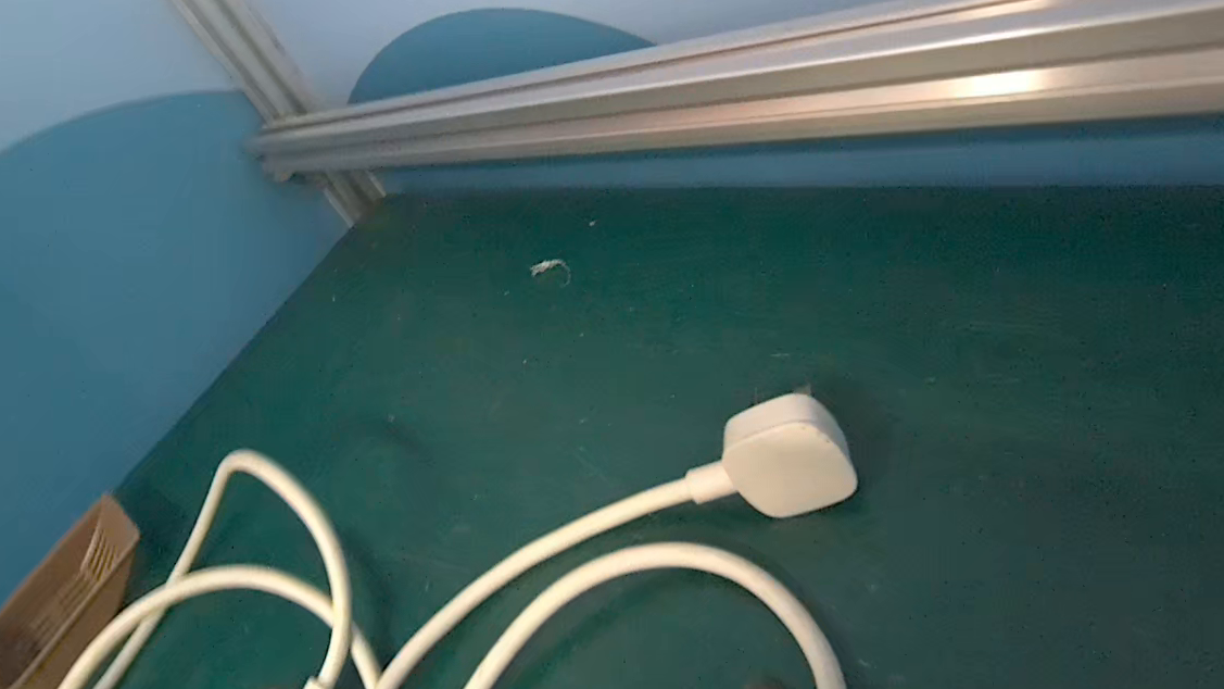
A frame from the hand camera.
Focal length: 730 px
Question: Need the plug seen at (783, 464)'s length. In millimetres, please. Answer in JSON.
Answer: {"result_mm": 52}

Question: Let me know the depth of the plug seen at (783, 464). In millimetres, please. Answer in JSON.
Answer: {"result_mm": 231}

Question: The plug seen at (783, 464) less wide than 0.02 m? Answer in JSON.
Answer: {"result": false}

